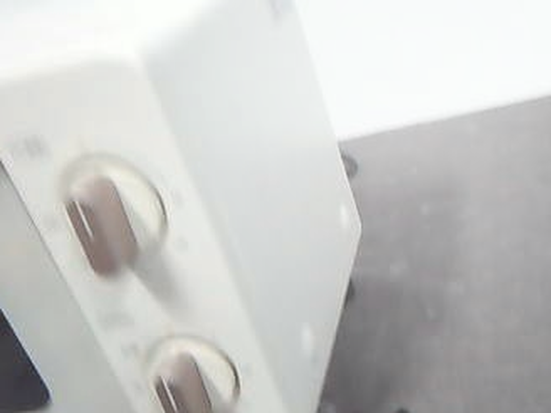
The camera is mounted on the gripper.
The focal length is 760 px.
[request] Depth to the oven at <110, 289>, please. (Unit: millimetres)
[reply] 290 mm
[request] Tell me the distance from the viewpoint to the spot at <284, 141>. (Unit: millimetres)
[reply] 364 mm
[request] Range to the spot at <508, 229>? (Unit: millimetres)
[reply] 489 mm
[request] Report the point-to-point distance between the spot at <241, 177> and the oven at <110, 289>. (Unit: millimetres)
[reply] 65 mm
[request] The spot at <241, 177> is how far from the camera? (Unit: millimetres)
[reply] 302 mm
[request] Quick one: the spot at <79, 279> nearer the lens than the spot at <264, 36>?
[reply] Yep
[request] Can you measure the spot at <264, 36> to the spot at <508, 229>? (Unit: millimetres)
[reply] 222 mm
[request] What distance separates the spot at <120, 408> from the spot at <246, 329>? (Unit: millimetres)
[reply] 74 mm
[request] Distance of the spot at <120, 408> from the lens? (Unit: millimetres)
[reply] 322 mm
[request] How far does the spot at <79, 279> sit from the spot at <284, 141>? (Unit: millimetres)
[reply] 120 mm
